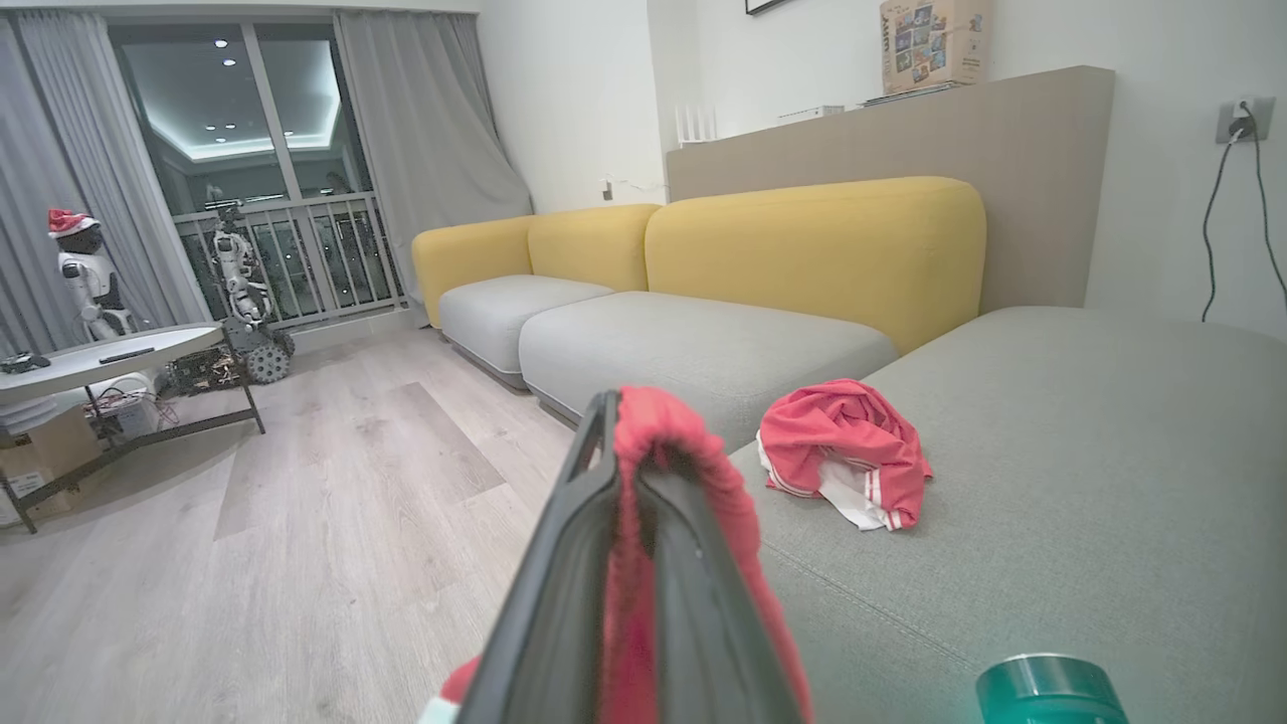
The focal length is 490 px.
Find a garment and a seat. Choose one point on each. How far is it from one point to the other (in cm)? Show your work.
Garment: pixel (845, 446), depth ~ 52.5 cm
Seat: pixel (1055, 484), depth ~ 52.3 cm
Gap across the image ~ 24.2 cm
Depth gap = 52.5 - 52.3 = 0.2 cm
Distance = sqrt(gap across the image**2 + depth gap**2) = sqrt(24.2**2 + 0.2**2) = 24.2 cm
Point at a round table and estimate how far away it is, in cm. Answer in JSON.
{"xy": [100, 356], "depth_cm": 144.5}
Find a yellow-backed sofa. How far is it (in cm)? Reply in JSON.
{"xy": [803, 242], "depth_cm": 139.1}
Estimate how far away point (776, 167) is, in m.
1.765
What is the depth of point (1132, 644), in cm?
35.4
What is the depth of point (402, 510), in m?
1.302
